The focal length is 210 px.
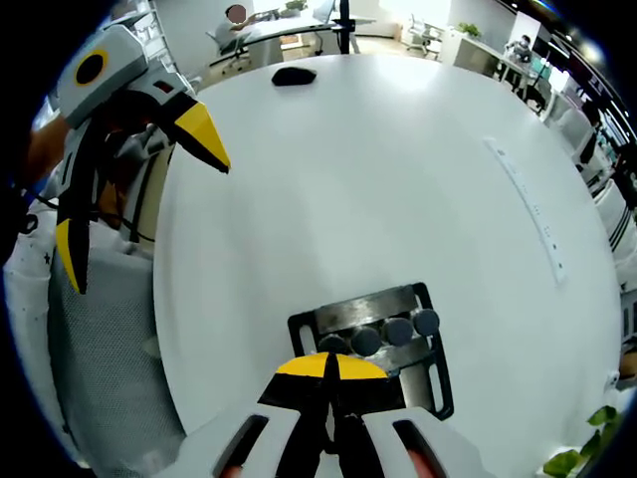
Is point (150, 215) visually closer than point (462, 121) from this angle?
No

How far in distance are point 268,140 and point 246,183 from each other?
82 mm

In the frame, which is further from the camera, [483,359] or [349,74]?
[349,74]

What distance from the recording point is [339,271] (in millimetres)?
204

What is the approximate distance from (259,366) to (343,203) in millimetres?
192

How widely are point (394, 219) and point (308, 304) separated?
0.417 ft

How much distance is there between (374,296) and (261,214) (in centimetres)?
15.3

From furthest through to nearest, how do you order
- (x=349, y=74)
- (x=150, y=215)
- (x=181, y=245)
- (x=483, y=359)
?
(x=150, y=215), (x=349, y=74), (x=181, y=245), (x=483, y=359)

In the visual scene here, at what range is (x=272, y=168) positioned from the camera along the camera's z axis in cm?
24.9

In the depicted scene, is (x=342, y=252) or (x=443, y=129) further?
(x=443, y=129)

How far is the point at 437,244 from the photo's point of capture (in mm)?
210

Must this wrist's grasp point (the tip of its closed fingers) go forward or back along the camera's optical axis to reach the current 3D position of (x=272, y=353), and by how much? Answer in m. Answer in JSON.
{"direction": "forward", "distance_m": 0.054}

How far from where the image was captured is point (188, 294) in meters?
0.199

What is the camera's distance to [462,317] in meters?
0.183

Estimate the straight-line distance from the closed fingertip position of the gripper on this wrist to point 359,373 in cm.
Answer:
4.7

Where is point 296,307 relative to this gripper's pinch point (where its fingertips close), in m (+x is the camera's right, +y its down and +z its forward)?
(-0.034, -0.012, 0.068)

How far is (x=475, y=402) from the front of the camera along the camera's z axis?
0.148m

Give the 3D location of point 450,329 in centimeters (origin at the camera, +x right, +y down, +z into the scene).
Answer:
(12.4, 7.7, 18.0)

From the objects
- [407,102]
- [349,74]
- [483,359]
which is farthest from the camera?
[349,74]

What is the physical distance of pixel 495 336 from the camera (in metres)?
0.172

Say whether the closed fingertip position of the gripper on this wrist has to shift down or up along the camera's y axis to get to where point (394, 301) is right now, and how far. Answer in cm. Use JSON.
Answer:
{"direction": "up", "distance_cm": 2.6}

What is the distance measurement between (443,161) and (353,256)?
0.199 meters

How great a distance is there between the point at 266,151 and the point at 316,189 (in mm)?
103

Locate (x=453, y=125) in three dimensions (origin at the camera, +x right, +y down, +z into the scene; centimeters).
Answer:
(22.7, -23.3, 28.2)

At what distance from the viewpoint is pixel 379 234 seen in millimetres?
215

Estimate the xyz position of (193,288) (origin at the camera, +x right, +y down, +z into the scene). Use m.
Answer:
(-0.152, 0.039, 0.201)

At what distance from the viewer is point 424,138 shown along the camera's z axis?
0.266 m
